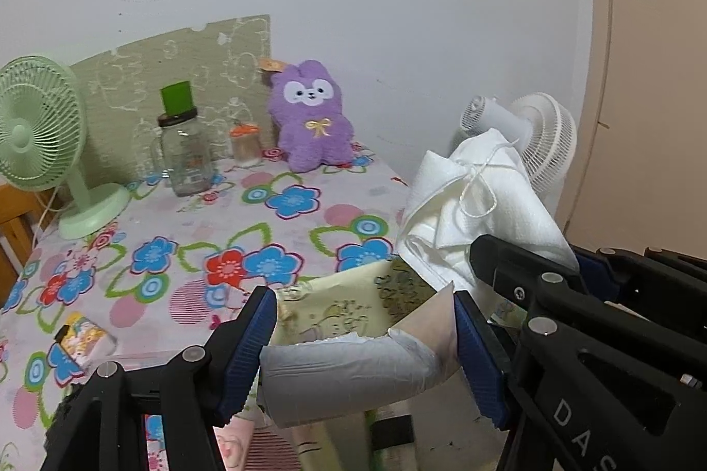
If a gripper meant to grasp the rightmost of the purple plush bunny or the white fan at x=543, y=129 in the image slipped onto the other one, which did it end up grasping?
=> the purple plush bunny
A point one quarter of the way from the purple plush bunny toward the white fan lies on which side of the purple plush bunny, right or left?
=> right
